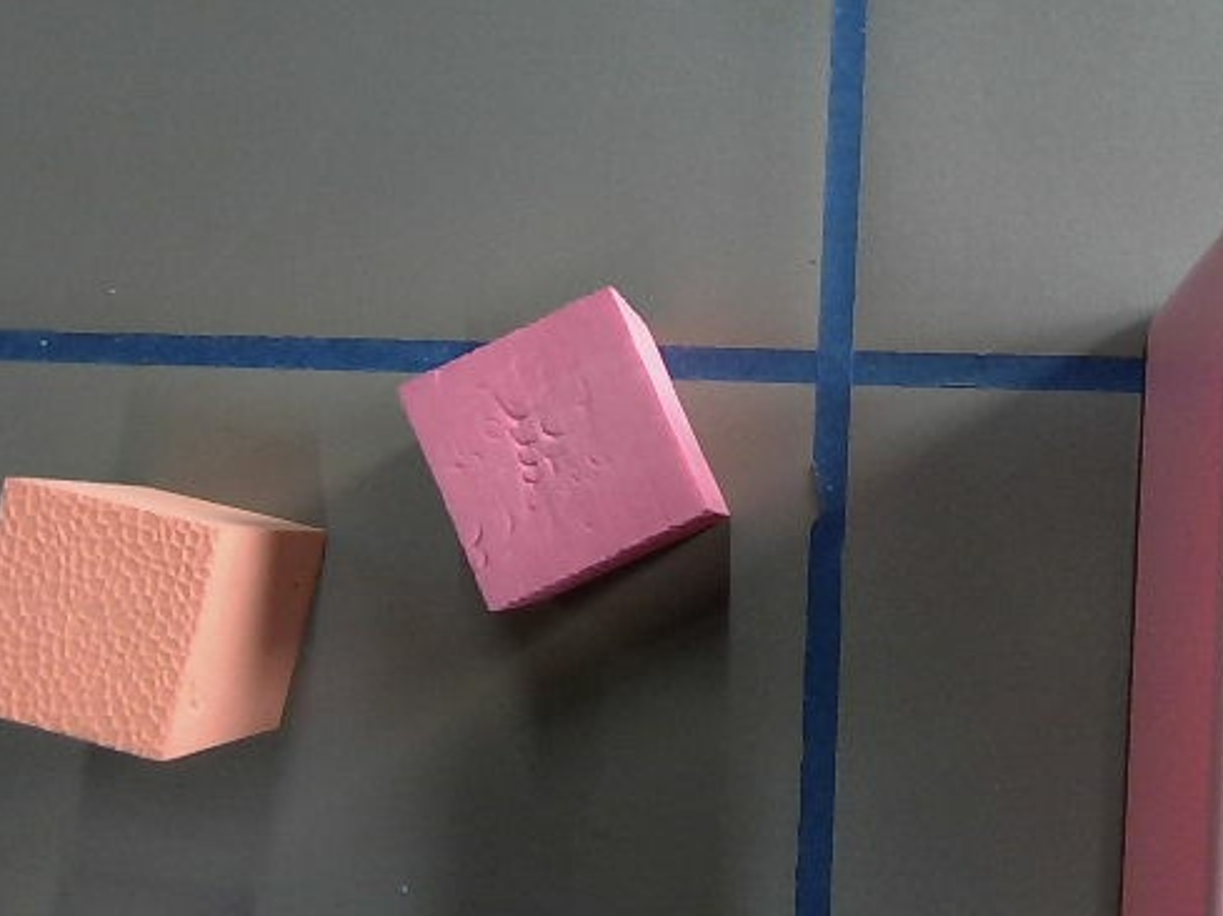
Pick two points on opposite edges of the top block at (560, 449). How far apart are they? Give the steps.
Physical span ≈ 6.2 cm
Edges: (510, 336), (612, 567)
Apparent span = √((612 − 510)² + (567 − 336)²) = 253 px
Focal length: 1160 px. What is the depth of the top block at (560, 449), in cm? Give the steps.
Distance from the camera = focal length × physical span ÷ apparent span = 1160 × 6.2 ÷ 253 = 28.4 cm
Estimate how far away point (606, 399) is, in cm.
28.3
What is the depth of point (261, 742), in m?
0.346
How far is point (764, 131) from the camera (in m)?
0.342
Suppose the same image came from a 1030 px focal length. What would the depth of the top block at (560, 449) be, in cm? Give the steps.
Distance from the camera = focal length × physical span ÷ apparent span = 1030 × 6.2 ÷ 253 = 25.2 cm
